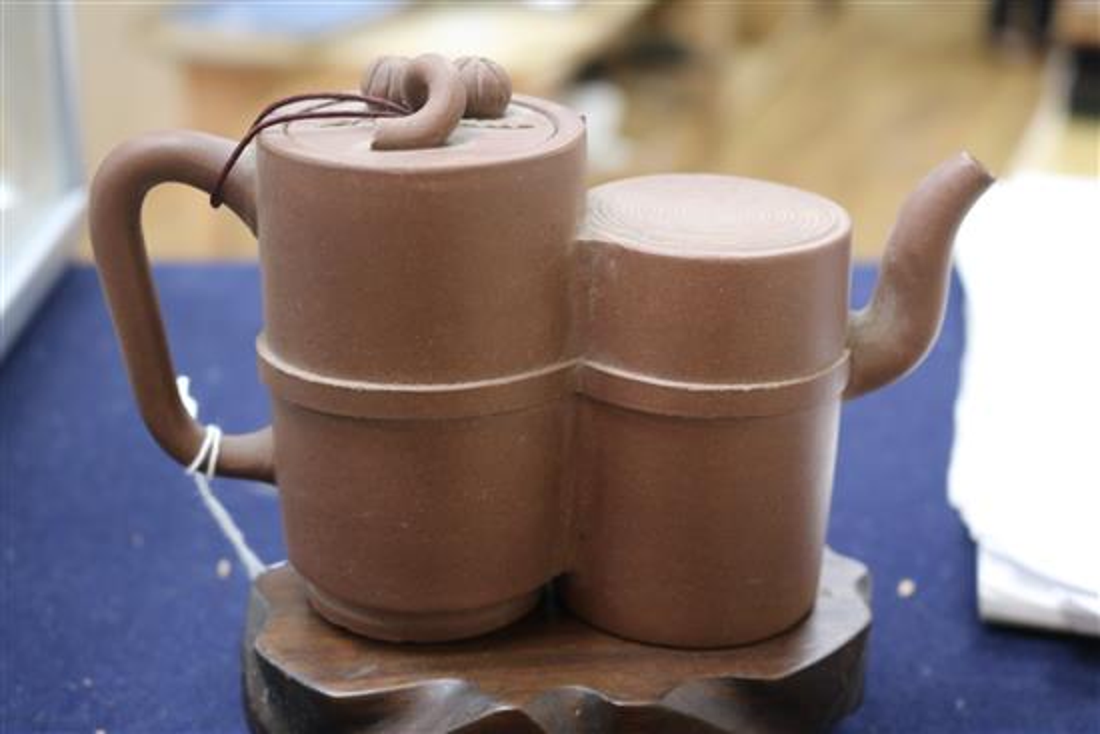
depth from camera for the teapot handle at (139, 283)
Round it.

51 cm

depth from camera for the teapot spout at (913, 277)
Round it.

51 cm

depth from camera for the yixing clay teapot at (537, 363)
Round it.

49 cm

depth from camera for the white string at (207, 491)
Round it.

54 cm

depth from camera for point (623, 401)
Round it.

49 cm

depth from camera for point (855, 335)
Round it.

52 cm

